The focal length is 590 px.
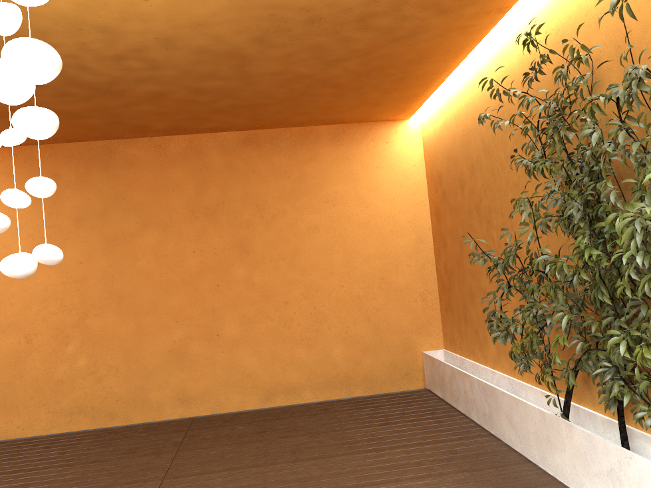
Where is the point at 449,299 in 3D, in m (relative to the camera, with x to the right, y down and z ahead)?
(1.30, 0.59, 6.16)

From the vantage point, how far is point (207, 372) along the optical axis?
6.26 m

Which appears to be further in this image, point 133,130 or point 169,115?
point 133,130

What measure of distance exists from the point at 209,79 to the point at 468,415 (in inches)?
140

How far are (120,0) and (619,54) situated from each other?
2671mm

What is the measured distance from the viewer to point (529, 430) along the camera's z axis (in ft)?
12.8

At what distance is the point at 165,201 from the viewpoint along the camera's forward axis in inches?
248

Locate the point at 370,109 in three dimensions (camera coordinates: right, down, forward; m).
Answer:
(0.46, -1.38, 6.04)

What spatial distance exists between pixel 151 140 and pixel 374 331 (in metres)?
3.17

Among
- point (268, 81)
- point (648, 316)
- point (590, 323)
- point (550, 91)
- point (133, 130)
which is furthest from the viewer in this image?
point (133, 130)

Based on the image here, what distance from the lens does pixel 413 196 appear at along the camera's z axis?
6.59 metres

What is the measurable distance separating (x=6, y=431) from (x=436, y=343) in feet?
15.0

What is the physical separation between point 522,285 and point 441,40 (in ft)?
6.54

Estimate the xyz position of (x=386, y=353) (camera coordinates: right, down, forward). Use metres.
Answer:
(0.67, 1.20, 6.46)

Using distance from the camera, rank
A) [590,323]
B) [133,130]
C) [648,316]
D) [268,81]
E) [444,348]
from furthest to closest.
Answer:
1. [444,348]
2. [133,130]
3. [268,81]
4. [590,323]
5. [648,316]

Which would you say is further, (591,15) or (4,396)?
(4,396)

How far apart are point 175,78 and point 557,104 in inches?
113

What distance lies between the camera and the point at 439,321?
6.54 metres

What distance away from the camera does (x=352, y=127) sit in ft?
21.5

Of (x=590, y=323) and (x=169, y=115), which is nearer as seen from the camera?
(x=590, y=323)

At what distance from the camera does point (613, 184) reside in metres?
3.14

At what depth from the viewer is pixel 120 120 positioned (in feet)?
18.4

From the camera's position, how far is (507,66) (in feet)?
14.1
